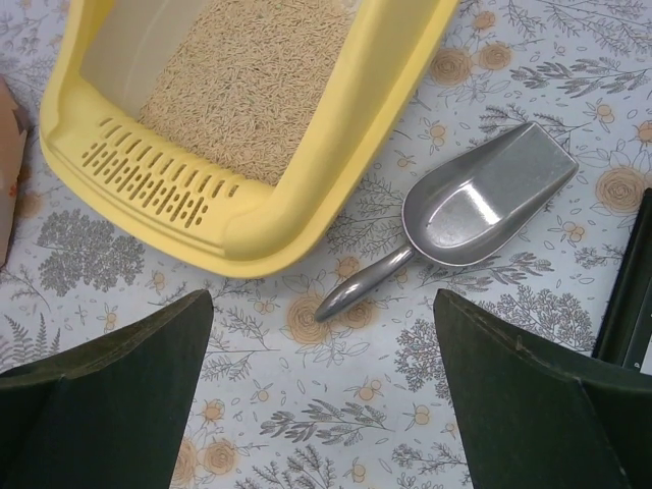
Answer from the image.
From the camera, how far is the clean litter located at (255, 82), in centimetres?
36.6
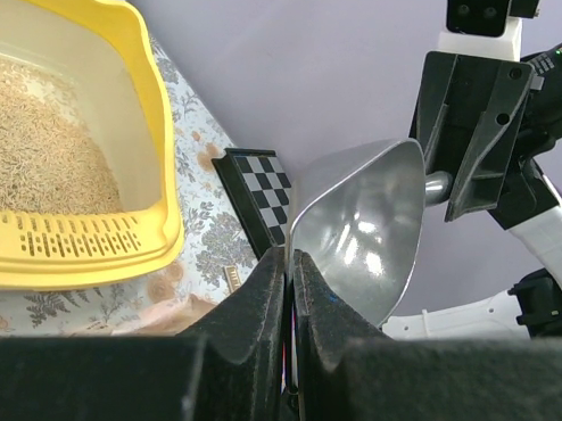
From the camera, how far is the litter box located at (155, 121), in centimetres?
56.2
